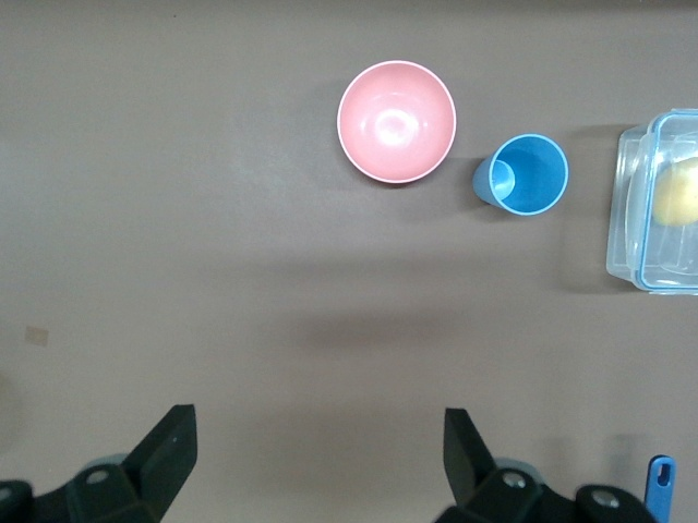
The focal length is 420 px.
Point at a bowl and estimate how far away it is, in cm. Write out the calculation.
Pixel: (396, 114)
Edges: (354, 79), (439, 164)
Span in the image = √((439 − 354)² + (164 − 79)²) = 120 px
True span ≈ 13.5 cm
Distance from the camera = focal length × true span ÷ span in the image = 420 × 13.5 ÷ 120 = 47.2 cm
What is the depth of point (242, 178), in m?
0.536
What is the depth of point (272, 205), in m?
0.541
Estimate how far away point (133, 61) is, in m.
0.516
